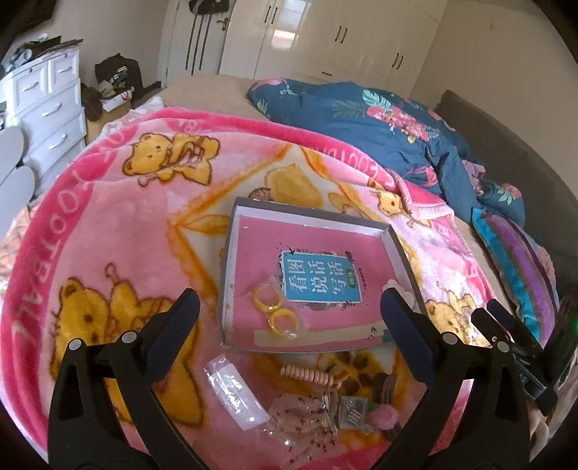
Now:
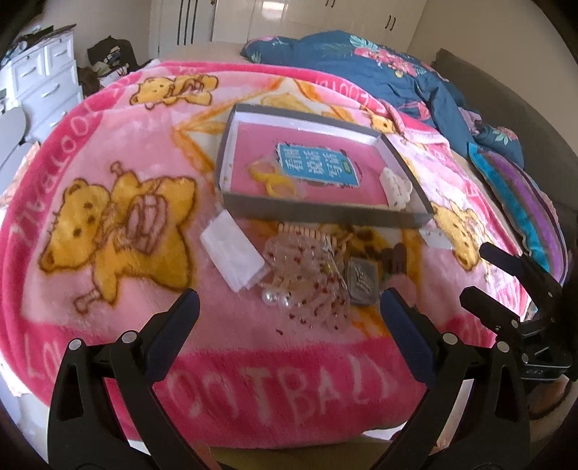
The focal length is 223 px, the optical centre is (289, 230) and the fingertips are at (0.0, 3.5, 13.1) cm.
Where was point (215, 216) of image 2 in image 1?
[219, 355]
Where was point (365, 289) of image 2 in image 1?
[353, 421]
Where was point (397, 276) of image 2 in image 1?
[383, 409]
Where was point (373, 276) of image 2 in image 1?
[362, 410]
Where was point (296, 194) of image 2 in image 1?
[298, 327]
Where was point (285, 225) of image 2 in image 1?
[287, 368]
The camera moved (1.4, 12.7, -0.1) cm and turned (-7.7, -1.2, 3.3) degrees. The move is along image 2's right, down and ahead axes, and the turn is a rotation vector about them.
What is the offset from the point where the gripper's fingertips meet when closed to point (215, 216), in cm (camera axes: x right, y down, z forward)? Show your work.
Match in image 1: (219, 355)
Lens distortion: too large to triangulate
Depth by eye ≈ 23.6 cm
Right of the camera ≈ -8.1 cm
Down from the camera ≈ -1.6 cm
From the fingertips = (right, down, depth) − fingertips = (-8.1, -1.6, 23.6) − (0.0, 3.5, 13.1) = (-8.1, -5.1, 10.5) cm
Between the fingers? no
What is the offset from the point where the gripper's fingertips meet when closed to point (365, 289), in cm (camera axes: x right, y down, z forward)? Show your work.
Match in image 1: (353, 421)
Lens distortion: too large to triangulate
Depth by eye ≈ 19.9 cm
Right of the camera ≈ 7.3 cm
Down from the camera ≈ 5.6 cm
From the fingertips = (right, down, depth) − fingertips = (7.3, 5.6, 19.9) − (0.0, 3.5, 13.1) = (7.3, 2.1, 6.8) cm
Between the fingers? no
